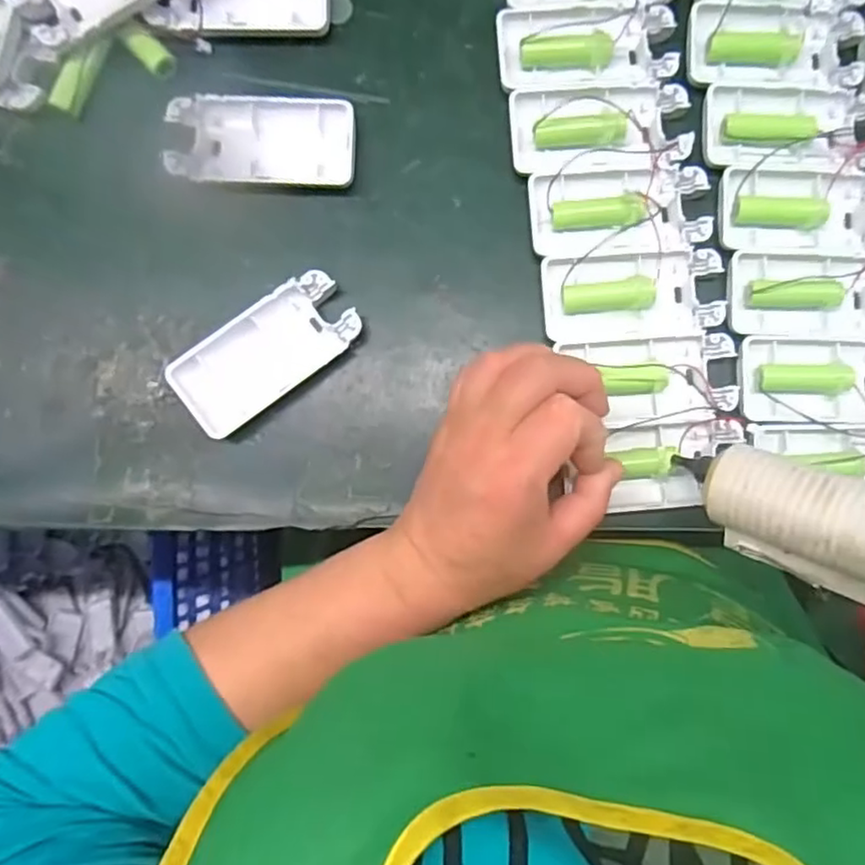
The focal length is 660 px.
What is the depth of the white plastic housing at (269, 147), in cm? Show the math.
Endpoints: (162, 152), (355, 160)
Physical size ≈ 10.0 cm
Size in the image = √((355 − 162)² + (160 − 152)²) = 193 px
Distance from the camera = focal length × physical size / size in the image = 660 × 10.0 / 193 = 34.2 cm
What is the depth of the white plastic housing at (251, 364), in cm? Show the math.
Endpoints: (178, 397), (336, 283)
Physical size ≈ 9.9 cm
Size in the image = √((336 − 178)² + (397 − 283)²) = 195 px
Distance from the camera = focal length × physical size / size in the image = 660 × 9.9 / 195 = 33.5 cm
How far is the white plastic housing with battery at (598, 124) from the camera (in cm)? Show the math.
Endpoints: (509, 121), (690, 105)
Physical size ≈ 9.6 cm
Size in the image = √((690 − 509)² + (121 − 105)²) = 182 px
Distance from the camera = focal length × physical size / size in the image = 660 × 9.6 / 182 = 34.8 cm
